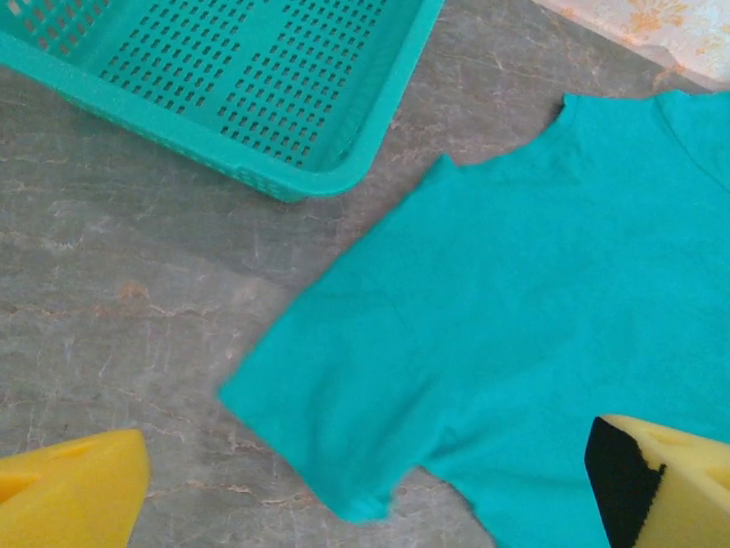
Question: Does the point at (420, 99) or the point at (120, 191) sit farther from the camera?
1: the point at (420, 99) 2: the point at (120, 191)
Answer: 1

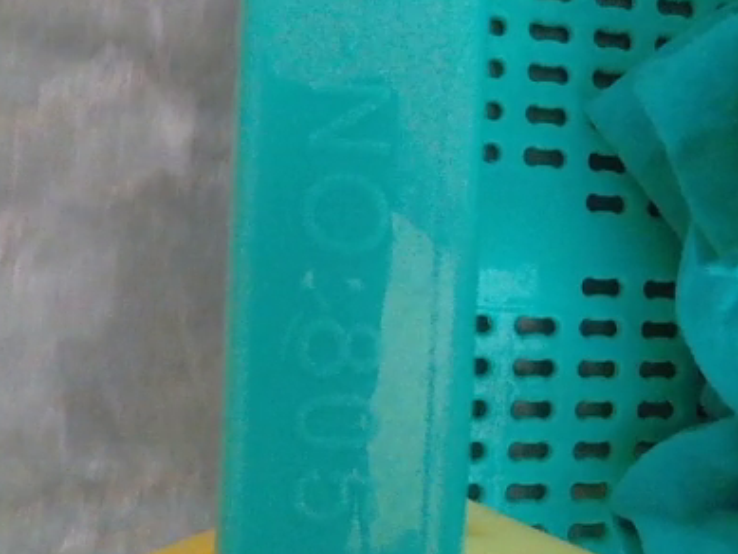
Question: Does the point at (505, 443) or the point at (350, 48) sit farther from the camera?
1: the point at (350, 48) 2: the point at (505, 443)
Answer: 2

